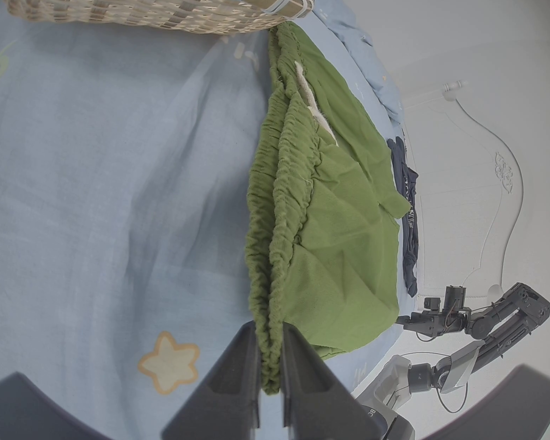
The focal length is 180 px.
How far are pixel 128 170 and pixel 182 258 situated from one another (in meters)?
0.054

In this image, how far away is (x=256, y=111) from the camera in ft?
0.460

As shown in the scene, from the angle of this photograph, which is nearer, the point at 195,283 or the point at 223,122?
the point at 195,283

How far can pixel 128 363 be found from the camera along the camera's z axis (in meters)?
0.059

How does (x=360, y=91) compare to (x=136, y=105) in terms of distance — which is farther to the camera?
(x=360, y=91)

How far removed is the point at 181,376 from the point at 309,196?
0.130 m

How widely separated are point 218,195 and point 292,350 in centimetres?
9.3

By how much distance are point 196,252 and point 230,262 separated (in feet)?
0.076

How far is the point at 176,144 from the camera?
0.093 metres

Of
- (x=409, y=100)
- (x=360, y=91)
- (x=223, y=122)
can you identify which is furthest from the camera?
(x=409, y=100)

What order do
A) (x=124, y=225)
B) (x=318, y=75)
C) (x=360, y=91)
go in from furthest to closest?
(x=360, y=91), (x=318, y=75), (x=124, y=225)

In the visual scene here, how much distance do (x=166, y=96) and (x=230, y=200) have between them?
0.079m

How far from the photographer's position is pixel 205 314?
0.094 m

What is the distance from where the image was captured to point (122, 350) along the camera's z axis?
0.059 m

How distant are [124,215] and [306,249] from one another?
3.85 inches

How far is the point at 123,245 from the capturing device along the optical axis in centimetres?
7.0

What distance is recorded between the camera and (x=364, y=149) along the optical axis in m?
0.214

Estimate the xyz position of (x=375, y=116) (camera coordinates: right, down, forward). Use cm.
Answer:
(31.1, -32.3, 48.6)

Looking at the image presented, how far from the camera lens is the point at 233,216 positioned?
4.58 inches

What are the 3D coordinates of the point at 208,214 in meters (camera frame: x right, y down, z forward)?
(-0.039, -0.003, 0.104)

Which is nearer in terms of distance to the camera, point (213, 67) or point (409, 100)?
point (213, 67)

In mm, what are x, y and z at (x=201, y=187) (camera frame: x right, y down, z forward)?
(-43, -20, 103)

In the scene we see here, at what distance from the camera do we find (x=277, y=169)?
0.321ft
